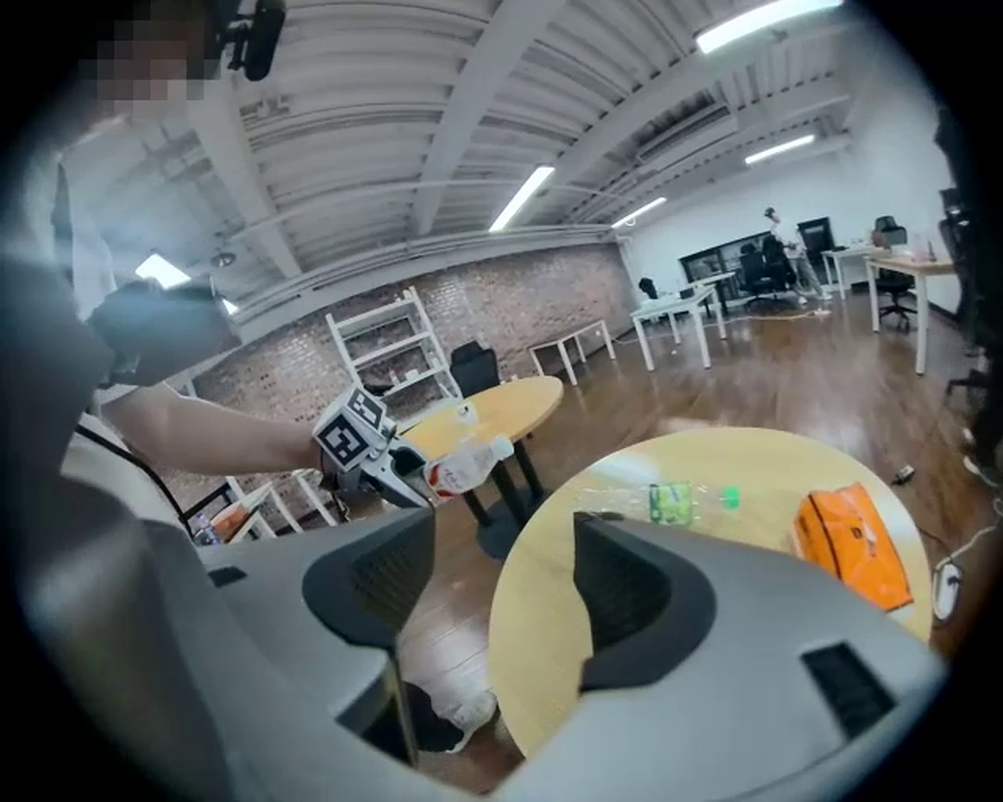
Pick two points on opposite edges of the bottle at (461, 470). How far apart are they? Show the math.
Actual size ~ 12.7 cm
Endpoints: (432, 488), (510, 442)
Apparent size = sqrt((510 - 432)**2 + (488 - 442)**2) = 91 px
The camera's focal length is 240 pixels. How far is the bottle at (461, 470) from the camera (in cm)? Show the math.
Depth = focal length * actual size / apparent size = 240 * 12.7 / 91 = 33.5 cm
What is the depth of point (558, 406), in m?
2.84
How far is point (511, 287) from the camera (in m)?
3.81
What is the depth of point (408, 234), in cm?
281.4
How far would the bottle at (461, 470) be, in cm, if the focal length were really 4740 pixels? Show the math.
Depth = focal length * actual size / apparent size = 4740 * 12.7 / 91 = 661.5 cm
